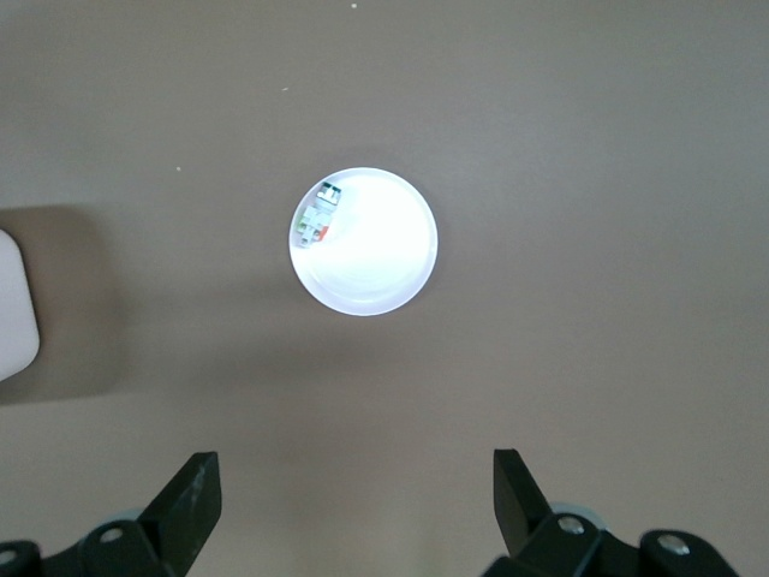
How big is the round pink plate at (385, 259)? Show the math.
True size ≈ 18.7 cm
Opposite edges: (363, 167), (363, 316)
Size in pixels = 316 - 167 = 149 px
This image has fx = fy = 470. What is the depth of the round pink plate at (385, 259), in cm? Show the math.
Distance from the camera = focal length * true size / size in pixels = 470 * 18.7 / 149 = 59.0 cm
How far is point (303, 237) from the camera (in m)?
0.560
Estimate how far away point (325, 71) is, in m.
0.565
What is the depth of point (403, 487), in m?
0.646
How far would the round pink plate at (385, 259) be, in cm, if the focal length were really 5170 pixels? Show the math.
Distance from the camera = focal length * true size / size in pixels = 5170 * 18.7 / 149 = 648.9 cm
